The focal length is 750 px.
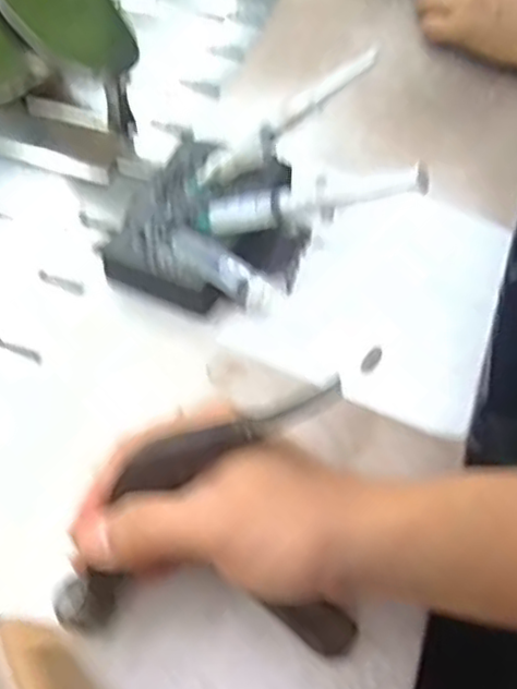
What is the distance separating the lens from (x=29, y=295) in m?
0.555

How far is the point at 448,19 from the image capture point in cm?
61.3

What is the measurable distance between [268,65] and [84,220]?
0.215m

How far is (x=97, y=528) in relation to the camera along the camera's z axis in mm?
329

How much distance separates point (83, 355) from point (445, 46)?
1.327 ft

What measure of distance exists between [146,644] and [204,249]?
8.63 inches

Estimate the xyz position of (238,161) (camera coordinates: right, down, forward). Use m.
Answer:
(-0.014, -0.122, 0.494)

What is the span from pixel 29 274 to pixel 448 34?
399 millimetres

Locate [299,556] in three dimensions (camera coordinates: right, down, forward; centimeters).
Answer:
(1.6, 8.4, 31.4)

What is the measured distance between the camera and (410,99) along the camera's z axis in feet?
1.966

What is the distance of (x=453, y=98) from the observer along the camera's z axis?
0.606m

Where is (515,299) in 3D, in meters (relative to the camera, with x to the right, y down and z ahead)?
(0.258, -0.047, 0.773)

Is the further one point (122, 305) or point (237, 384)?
point (122, 305)

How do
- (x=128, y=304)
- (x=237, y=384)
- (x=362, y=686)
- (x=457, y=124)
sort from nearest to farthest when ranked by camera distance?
(x=362, y=686)
(x=237, y=384)
(x=128, y=304)
(x=457, y=124)

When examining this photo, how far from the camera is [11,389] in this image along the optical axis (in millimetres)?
501

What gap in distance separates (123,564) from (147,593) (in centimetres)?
6.7

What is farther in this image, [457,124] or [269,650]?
[457,124]

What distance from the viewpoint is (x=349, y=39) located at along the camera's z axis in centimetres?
64.4

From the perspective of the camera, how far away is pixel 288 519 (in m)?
0.315

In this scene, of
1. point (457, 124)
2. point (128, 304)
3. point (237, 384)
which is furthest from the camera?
point (457, 124)

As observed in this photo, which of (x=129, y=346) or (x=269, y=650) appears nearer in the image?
(x=269, y=650)

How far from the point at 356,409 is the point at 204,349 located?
0.098 metres

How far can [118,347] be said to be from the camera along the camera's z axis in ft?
1.612
